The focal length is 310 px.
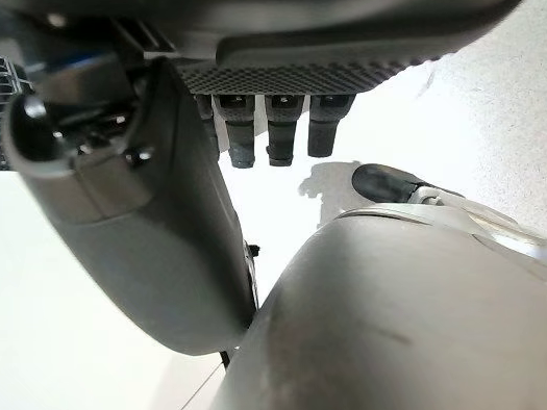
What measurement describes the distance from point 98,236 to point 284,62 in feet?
0.166

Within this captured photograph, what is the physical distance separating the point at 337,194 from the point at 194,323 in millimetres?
598

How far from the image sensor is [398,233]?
0.360 ft

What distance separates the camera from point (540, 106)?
0.615 metres

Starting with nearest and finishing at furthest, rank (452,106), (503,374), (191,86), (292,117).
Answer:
(503,374)
(191,86)
(292,117)
(452,106)

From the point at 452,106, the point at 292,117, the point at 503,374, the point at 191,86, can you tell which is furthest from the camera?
the point at 452,106

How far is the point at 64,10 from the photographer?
46 millimetres

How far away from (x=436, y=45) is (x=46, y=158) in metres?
0.073

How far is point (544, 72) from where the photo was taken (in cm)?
61.0

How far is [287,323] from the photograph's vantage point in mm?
75

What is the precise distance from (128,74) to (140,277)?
3.7cm

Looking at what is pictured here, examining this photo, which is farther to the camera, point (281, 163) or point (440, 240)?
point (281, 163)

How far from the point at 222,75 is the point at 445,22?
0.048m

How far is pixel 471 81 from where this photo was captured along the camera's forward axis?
24.84 inches

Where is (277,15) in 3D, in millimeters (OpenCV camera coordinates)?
(1, -31, 54)

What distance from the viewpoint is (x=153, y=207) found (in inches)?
2.05

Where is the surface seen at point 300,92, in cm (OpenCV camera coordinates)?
(0.8, -3.3, 9.6)

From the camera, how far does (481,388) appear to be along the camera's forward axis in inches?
2.25

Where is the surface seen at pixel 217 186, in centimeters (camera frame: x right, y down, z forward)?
(-1.2, -0.4, 6.6)

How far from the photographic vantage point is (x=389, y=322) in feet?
0.229

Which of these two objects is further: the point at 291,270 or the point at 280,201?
the point at 280,201

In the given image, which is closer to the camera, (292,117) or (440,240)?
(440,240)
